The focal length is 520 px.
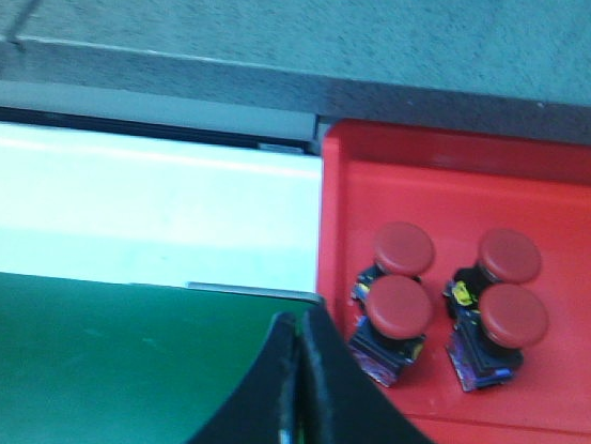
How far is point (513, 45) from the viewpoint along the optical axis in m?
0.42

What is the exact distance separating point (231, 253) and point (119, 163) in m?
0.13

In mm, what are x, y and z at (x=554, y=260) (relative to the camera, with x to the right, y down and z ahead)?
(200, 30, 409)

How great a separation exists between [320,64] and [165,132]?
154 mm

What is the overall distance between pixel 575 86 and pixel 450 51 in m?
0.10

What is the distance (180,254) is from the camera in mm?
393

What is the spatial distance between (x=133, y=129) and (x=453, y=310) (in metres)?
0.30

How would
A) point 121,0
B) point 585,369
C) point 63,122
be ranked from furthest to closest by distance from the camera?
point 63,122
point 121,0
point 585,369

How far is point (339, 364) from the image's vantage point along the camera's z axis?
8.9 cm

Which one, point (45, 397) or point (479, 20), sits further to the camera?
point (479, 20)

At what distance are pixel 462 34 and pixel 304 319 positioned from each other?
0.38 meters

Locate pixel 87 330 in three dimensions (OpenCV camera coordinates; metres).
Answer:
(-0.109, 0.056, 0.279)

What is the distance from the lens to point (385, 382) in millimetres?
335

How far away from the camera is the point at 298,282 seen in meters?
0.39

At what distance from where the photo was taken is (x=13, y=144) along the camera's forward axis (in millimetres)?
442

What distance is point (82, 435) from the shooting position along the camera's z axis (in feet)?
0.82

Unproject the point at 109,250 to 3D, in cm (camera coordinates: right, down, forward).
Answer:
(-13.7, 2.1, 39.0)

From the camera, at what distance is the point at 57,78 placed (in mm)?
403

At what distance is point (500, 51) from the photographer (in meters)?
0.41

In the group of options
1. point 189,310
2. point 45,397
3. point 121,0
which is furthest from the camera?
point 121,0

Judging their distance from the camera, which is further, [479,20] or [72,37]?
[479,20]

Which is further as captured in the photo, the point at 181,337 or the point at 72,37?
the point at 72,37

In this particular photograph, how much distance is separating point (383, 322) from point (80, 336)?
0.522 ft
